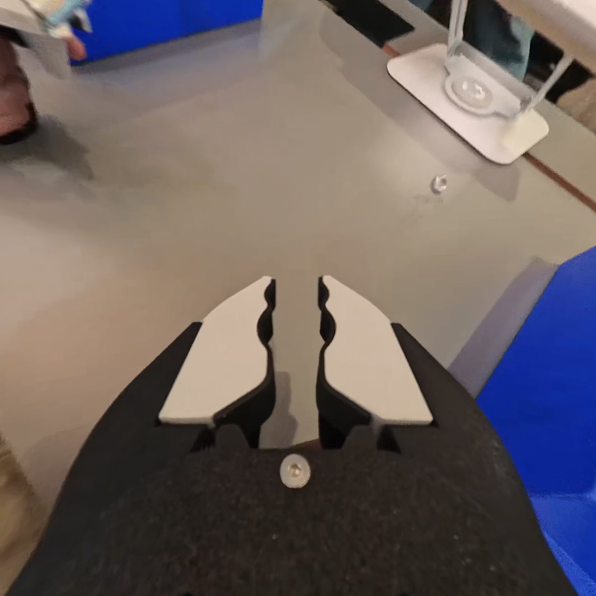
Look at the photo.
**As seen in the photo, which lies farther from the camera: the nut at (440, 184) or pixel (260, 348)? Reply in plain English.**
It's the nut at (440, 184).

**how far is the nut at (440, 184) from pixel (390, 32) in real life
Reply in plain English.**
I get 32.0 cm.

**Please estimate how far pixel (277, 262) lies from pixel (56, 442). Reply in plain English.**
Approximately 19.0 cm.

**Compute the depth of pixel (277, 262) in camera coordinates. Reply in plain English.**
Around 22.3 cm.

